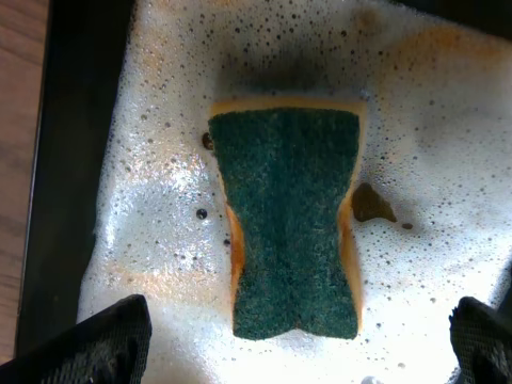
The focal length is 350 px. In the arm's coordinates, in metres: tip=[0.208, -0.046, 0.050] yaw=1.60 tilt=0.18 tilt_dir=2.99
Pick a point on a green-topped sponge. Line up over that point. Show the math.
Green-topped sponge: at (289, 223)
Spot straight below the gripper: (295, 260)
Offset right in the picture ≈ -0.003 m
Offset up in the picture ≈ 0.015 m
Picture right, in the arm's axes = (cos(yaw), sin(yaw)) = (cos(1.60), sin(1.60)) = (-0.029, 1.000)
Picture up, in the arm's axes = (-sin(yaw), cos(yaw)) = (-1.000, -0.029)
Move = offset right × picture right + offset up × picture up = -0.003 × (-0.029, 1.000) + 0.015 × (-1.000, -0.029) = (-0.015, -0.003) m
New position = tip + move = (0.208, -0.046) + (-0.015, -0.003) = (0.193, -0.049) m
Distance to move = √((-0.015)² + (-0.003)²) = 0.015 m
Lined up already (within 0.02 m)? 0.015 < 0.02, so yes
